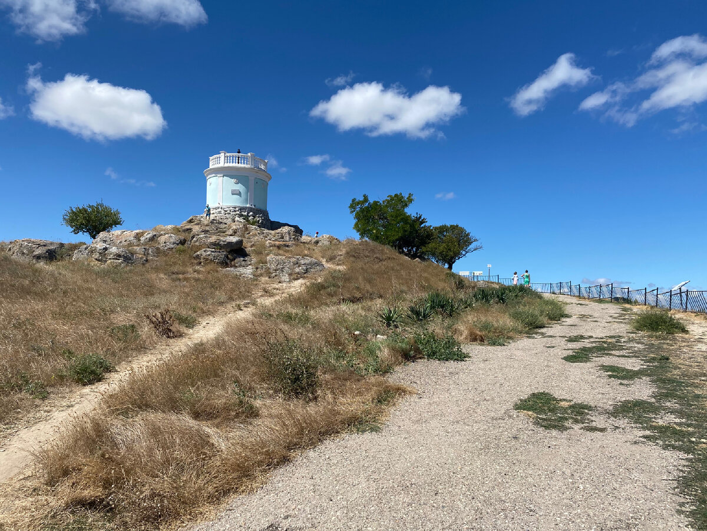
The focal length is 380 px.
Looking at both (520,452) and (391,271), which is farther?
(391,271)

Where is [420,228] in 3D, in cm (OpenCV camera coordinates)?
(769, -423, 4388)

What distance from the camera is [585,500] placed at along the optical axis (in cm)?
313

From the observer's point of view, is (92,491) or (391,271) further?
(391,271)

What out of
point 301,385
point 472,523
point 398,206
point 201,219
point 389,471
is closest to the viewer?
point 472,523

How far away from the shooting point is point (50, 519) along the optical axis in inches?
120

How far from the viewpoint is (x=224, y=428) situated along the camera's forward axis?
446 cm

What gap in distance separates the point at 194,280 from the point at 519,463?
16.3m

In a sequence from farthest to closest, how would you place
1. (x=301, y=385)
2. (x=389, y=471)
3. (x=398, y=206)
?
(x=398, y=206) > (x=301, y=385) > (x=389, y=471)

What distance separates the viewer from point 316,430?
178 inches

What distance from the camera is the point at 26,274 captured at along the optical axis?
44.1 feet

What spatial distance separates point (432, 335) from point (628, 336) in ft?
21.1

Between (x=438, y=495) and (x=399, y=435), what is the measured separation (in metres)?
1.33

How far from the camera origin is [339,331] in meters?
9.47

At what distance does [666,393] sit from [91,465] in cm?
768

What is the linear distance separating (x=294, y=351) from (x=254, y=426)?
192 centimetres

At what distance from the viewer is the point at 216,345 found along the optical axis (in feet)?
25.1

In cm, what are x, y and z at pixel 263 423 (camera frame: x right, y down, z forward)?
(-107, 187, 450)

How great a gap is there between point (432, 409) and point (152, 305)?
9736 millimetres

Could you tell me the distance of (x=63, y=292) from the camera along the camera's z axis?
12156mm

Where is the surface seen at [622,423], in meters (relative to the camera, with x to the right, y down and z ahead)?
(3.43, 2.01, 4.87)

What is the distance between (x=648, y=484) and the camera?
3.36m

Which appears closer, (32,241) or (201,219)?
(32,241)
